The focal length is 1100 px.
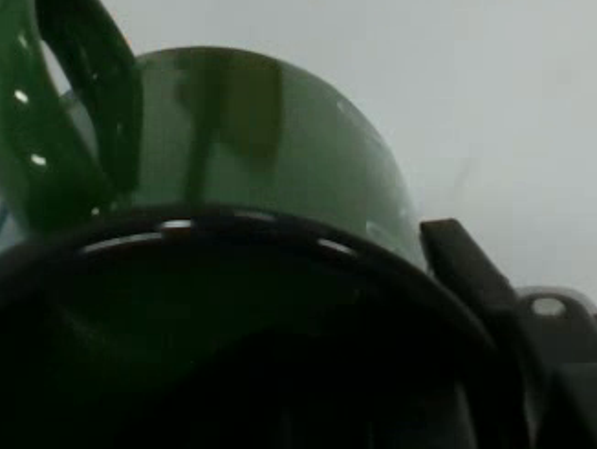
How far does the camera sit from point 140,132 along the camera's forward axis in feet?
0.514

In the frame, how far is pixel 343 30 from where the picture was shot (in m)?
0.342

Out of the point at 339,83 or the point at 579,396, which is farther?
the point at 339,83

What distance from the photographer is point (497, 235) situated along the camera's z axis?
0.316 m

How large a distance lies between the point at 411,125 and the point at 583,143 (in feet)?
0.161

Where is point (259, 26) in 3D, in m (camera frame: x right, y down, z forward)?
(-0.013, -0.063, 0.351)

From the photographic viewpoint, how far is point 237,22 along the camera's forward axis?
0.354 m

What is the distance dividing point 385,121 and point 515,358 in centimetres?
18.9

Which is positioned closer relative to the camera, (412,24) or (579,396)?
(579,396)

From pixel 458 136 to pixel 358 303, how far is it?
0.187m

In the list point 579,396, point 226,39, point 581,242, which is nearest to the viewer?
point 579,396

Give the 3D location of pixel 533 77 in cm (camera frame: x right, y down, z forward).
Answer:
(6.8, -4.3, 32.2)

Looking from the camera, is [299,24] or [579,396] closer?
[579,396]

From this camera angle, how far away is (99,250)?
12.6cm

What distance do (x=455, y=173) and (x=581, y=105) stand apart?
0.040m

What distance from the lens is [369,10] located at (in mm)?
342

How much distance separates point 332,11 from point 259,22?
2.4 cm

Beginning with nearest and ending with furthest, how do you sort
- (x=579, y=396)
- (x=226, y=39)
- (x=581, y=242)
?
(x=579, y=396) → (x=581, y=242) → (x=226, y=39)

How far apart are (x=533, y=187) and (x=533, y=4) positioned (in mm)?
56

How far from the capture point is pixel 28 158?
0.129 m

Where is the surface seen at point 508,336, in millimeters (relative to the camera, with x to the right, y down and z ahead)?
(28, 15, 151)

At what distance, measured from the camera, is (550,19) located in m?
0.325

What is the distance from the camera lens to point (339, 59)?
34.0 cm
